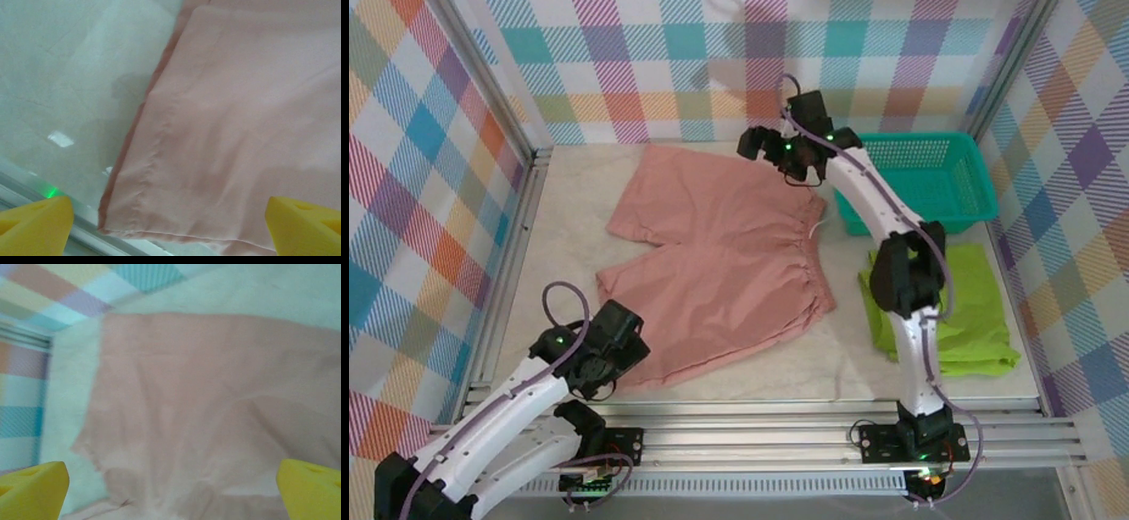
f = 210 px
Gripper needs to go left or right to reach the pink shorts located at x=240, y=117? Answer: right
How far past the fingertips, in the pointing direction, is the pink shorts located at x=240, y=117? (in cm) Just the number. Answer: 7.6
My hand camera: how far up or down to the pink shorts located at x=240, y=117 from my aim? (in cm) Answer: up by 1.1
